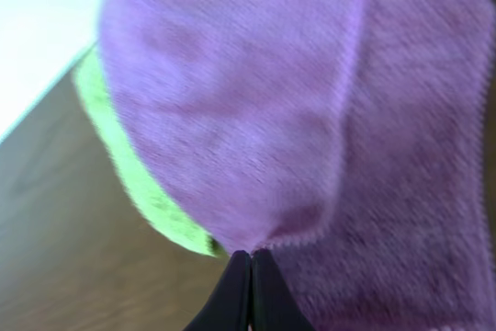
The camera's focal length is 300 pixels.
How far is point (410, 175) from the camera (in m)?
0.101
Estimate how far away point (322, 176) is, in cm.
10.7
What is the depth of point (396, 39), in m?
0.101
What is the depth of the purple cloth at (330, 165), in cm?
10.8
